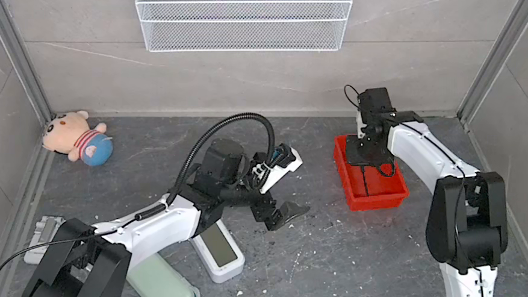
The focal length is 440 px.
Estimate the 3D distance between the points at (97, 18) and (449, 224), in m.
0.860
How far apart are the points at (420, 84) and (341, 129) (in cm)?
24.9
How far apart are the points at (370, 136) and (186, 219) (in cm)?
39.9
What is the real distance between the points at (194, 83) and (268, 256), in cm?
50.4
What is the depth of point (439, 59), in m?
1.135
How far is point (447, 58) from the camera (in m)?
1.144
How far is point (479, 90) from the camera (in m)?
1.180
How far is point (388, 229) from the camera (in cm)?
101.2
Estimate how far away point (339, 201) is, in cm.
105.4
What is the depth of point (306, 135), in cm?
119.3
